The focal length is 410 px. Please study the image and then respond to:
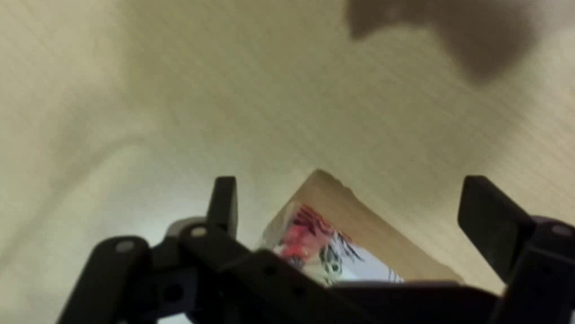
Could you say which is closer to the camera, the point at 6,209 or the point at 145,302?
the point at 145,302

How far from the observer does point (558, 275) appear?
9.5 centimetres

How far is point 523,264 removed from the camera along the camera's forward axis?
0.098 metres

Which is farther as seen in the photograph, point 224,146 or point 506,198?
point 224,146

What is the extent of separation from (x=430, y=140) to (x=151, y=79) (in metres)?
0.233

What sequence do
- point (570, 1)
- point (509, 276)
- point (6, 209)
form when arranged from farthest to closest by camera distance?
point (6, 209)
point (570, 1)
point (509, 276)

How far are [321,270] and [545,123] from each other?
0.212 metres

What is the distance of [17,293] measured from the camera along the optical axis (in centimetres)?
37.2

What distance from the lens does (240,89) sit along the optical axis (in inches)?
13.28

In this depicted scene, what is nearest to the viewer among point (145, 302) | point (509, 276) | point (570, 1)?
point (145, 302)

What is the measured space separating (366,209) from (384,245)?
0.035 m

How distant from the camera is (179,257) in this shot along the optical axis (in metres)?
0.111

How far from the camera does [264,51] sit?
33.2 centimetres

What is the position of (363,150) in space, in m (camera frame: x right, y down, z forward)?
(0.062, -0.009, 0.341)

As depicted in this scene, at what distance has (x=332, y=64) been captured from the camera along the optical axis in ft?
1.089

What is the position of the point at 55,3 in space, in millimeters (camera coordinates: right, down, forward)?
(-191, -131, 332)

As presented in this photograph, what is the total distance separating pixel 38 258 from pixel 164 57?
0.213 meters

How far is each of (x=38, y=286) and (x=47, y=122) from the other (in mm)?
150

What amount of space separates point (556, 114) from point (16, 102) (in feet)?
1.451

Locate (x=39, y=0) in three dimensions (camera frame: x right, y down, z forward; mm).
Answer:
(-204, -133, 332)

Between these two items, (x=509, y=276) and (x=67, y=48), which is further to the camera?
(x=67, y=48)

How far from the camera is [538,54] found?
0.325 metres

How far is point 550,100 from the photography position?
330 millimetres
